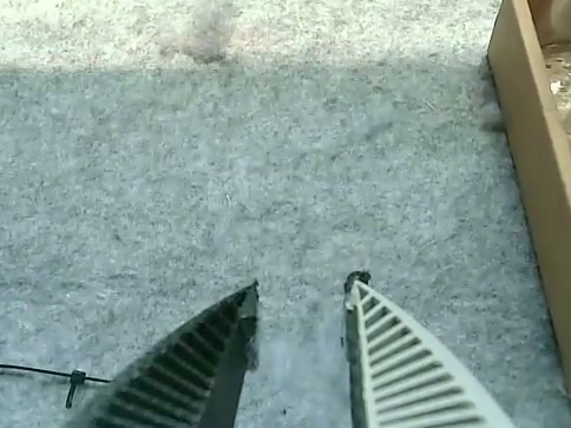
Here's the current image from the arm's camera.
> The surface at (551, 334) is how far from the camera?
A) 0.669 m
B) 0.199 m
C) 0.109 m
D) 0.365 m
B
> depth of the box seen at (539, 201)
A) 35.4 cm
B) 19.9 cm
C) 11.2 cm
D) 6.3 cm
B
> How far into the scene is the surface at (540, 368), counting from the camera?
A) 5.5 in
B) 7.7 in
B
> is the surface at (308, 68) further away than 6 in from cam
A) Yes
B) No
A
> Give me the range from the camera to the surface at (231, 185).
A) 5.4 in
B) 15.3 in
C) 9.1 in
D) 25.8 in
C
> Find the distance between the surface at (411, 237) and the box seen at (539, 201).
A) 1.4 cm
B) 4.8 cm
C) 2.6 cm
B
